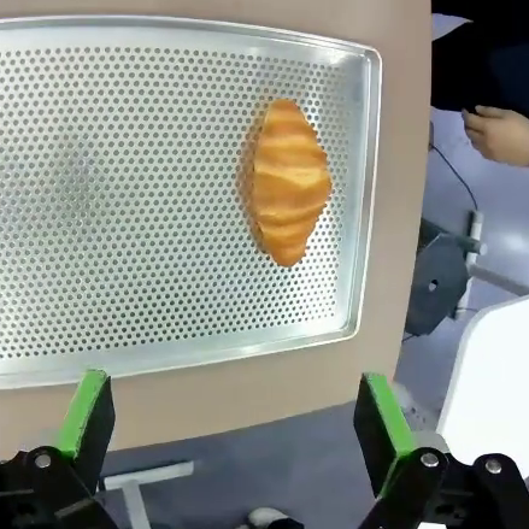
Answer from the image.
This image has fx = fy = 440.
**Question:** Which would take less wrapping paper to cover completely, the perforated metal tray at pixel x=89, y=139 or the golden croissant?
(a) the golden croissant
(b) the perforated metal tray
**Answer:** a

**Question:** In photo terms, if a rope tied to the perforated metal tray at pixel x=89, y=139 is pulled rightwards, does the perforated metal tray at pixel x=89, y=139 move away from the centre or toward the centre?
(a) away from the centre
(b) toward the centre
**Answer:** b

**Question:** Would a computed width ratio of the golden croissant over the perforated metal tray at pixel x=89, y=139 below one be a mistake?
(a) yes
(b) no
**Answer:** b

